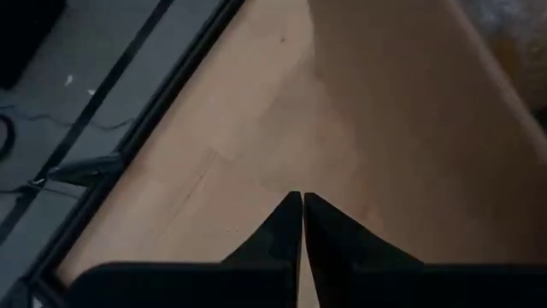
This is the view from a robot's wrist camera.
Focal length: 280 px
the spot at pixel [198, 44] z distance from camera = 41.9 cm
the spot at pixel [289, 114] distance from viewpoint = 37.1 cm
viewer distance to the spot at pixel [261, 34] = 40.9 cm
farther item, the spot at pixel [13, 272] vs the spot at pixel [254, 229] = the spot at pixel [13, 272]
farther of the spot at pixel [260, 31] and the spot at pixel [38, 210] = the spot at pixel [38, 210]
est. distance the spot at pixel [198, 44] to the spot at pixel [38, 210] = 161.0 cm
